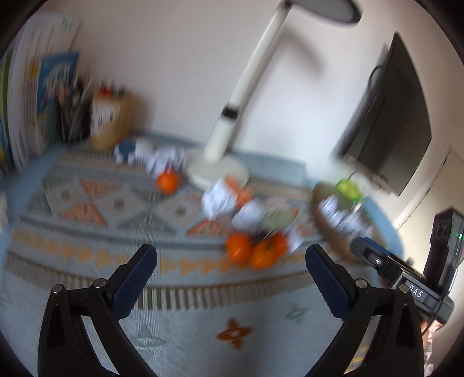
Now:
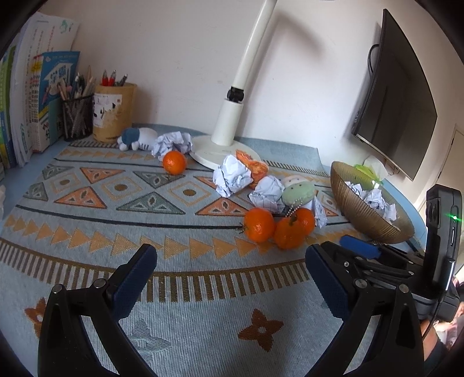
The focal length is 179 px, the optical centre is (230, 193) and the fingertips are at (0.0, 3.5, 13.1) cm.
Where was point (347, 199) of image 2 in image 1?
[324, 221]
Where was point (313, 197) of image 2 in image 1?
[291, 221]
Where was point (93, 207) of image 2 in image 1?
[96, 224]
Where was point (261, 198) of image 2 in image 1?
[243, 223]
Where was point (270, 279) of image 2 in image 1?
[244, 293]
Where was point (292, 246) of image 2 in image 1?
[266, 266]
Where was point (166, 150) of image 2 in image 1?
[160, 167]
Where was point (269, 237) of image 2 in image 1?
[246, 259]
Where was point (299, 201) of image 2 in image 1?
[276, 227]
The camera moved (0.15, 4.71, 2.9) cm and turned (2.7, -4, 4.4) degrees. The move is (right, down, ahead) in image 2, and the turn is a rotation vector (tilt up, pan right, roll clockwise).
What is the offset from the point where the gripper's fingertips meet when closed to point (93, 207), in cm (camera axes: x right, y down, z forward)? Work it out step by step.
Match in image 1: (96, 224)
Lens distortion: too large to triangulate
Depth by eye ≈ 16.9 cm
Right of the camera ≈ -16.4 cm
Down from the camera ≈ 1.6 cm
Offset = (right, down, depth) − fingertips = (-16.4, 1.6, 16.9) − (0.0, 3.5, 13.1) = (-16.4, -1.9, 3.8) cm
Is that point where the fingertips would close? no
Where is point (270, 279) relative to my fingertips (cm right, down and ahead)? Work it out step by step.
Match in image 1: (244, 293)
Lens distortion: too large to triangulate
Depth by eye ≈ 16.8 cm
Right of the camera ≈ 4.2 cm
Down from the camera ≈ 8.9 cm
Offset = (right, down, depth) − fingertips = (4.2, 8.9, 16.8) − (0.0, 3.5, 13.1) = (4.2, 5.4, 3.7) cm
Is that point where the fingertips would close? no
